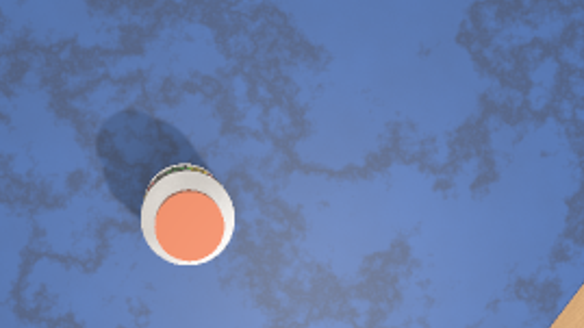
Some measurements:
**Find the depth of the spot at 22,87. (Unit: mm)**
479

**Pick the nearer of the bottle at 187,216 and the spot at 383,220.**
bottle at 187,216

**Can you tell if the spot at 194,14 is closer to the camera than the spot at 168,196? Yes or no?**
No.

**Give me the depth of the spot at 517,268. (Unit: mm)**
520

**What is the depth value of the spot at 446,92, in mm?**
509

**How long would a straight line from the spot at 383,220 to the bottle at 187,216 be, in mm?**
142

